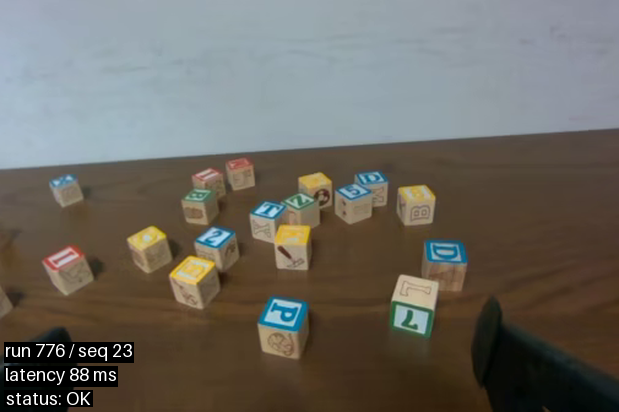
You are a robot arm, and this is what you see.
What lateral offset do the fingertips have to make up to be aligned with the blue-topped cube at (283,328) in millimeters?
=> Right 8 millimetres
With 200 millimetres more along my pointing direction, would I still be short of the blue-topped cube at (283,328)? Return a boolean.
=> False
